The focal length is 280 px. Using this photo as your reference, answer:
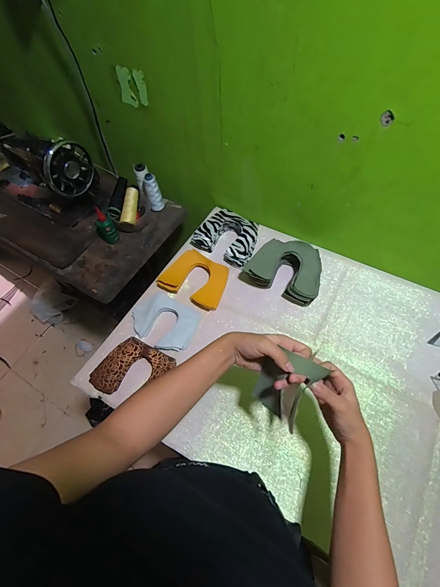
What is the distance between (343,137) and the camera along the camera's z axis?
0.543 metres

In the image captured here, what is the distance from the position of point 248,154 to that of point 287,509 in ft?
2.390

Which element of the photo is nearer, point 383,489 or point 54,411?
point 383,489

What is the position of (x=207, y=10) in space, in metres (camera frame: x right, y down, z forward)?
(-0.022, -0.502, 0.512)

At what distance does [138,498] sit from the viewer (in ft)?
0.955

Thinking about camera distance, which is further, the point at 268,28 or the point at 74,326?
the point at 74,326

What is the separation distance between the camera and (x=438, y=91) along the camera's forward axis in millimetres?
429

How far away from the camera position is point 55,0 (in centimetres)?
63.6

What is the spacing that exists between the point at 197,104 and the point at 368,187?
1.420 ft

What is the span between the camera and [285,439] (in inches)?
21.27

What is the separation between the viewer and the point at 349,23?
42.5cm

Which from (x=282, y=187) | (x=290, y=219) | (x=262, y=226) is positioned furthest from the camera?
(x=262, y=226)

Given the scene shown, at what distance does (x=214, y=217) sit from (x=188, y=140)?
0.712ft

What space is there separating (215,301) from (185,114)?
0.472m

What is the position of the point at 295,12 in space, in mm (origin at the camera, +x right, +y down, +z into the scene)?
(117, -434, 448)

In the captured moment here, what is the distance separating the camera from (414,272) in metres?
0.688

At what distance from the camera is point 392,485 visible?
1.630 ft

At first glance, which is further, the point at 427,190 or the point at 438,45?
the point at 427,190

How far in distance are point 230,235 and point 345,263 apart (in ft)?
1.042

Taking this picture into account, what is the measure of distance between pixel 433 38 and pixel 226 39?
0.331 m

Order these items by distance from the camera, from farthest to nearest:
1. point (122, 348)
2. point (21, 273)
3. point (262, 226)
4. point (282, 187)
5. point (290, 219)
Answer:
point (21, 273)
point (262, 226)
point (290, 219)
point (282, 187)
point (122, 348)

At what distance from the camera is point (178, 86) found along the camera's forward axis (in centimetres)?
66.9

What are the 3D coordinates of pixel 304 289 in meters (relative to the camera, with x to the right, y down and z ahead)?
(0.190, -0.009, 0.641)
